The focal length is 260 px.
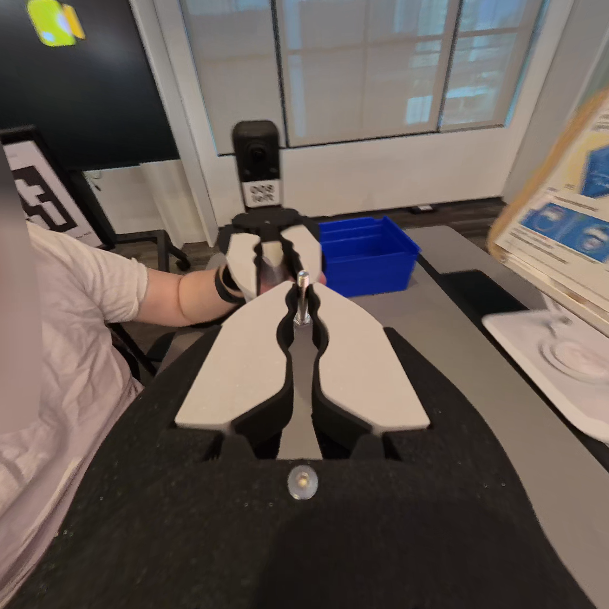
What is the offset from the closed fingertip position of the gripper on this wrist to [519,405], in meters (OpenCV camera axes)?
(0.289, 0.146, 0.200)

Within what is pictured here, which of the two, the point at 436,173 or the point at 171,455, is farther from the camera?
the point at 436,173

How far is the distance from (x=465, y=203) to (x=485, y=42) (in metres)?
1.393

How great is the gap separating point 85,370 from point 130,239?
168.7 centimetres

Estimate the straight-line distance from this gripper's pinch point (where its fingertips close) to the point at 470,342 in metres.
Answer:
0.416

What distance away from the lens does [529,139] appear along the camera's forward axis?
2.614 m

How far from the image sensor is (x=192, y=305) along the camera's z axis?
0.459m

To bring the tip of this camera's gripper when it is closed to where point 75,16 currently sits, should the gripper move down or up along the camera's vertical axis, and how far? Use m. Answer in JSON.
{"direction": "up", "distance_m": 1.187}

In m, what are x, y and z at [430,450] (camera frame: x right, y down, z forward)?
(0.029, 0.033, 0.058)

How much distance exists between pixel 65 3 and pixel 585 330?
201.4 cm

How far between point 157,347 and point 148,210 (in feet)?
8.640

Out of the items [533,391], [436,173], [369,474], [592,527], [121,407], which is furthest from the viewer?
[436,173]

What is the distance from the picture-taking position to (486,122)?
261.8cm

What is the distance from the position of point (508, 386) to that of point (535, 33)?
3537mm

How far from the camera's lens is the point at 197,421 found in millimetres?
63

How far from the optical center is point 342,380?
0.074 metres

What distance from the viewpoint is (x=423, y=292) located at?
0.558 m

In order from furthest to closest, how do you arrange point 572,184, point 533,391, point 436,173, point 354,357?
point 436,173 > point 533,391 > point 572,184 > point 354,357

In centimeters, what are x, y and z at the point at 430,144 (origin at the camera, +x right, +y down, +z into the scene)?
(129.9, -165.2, 263.3)

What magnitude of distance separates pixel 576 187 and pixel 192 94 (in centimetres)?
286.7

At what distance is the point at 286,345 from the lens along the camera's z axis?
0.101 metres

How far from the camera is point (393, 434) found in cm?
6.1

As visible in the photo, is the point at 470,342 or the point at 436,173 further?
the point at 436,173

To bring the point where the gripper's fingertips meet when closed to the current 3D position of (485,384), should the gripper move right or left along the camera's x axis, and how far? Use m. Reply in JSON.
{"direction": "right", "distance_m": 0.265}

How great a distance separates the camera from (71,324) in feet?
1.133

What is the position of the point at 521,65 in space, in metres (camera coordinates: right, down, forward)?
(2.018, -2.215, 2.371)

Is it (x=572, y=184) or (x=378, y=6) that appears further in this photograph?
(x=378, y=6)
